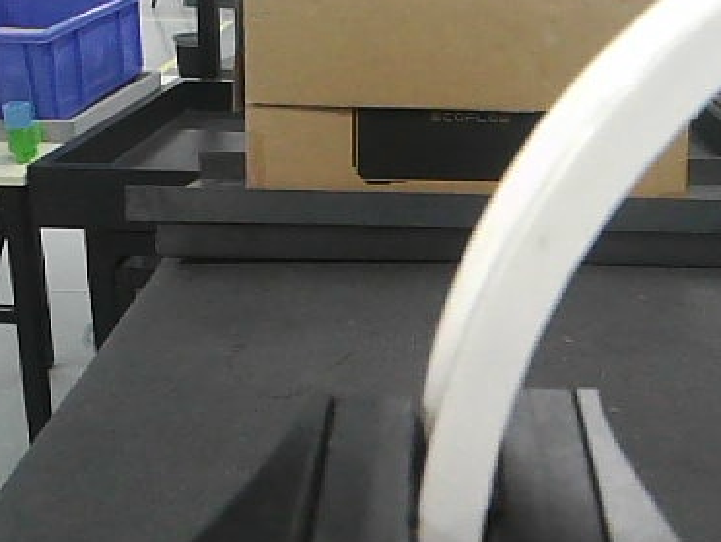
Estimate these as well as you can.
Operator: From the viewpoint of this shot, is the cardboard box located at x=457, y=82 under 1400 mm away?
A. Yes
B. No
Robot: A
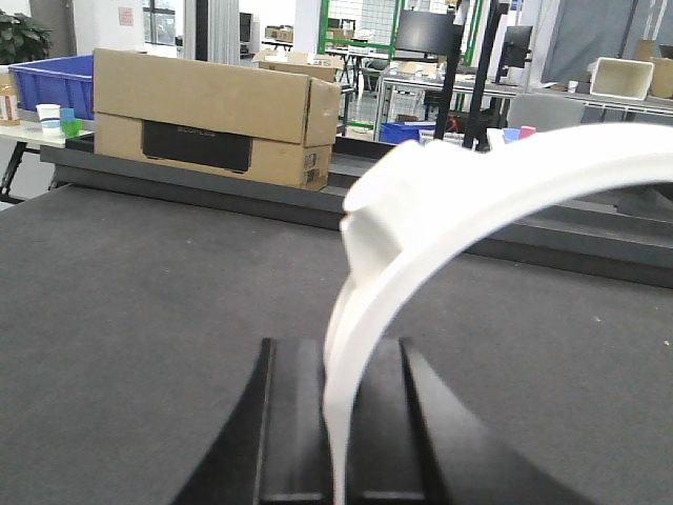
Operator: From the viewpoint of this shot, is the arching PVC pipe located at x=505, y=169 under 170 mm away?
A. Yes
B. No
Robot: A
